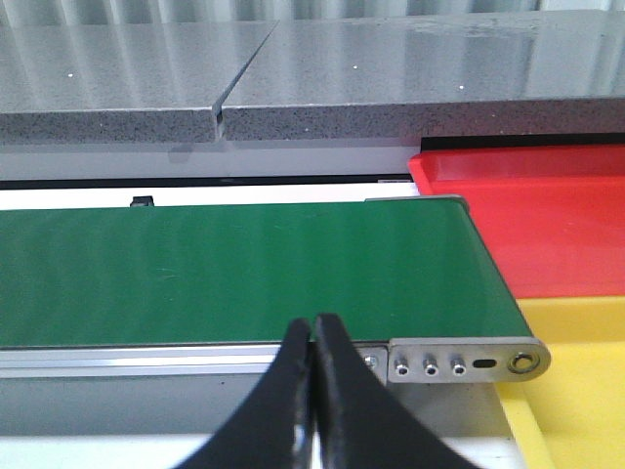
The distance separating point (160, 257) and the red tray seen at (547, 230) is roughly 35.1 cm.
From where the picture was taken, the red tray seen at (547, 230) is about 45.7 cm away.
Point (270, 375) sits 8.6 cm from the camera.
Depth comparison of point (510, 98) and point (554, 445): the farther is point (510, 98).
The range from the camera to point (569, 447) is 26.6 cm.
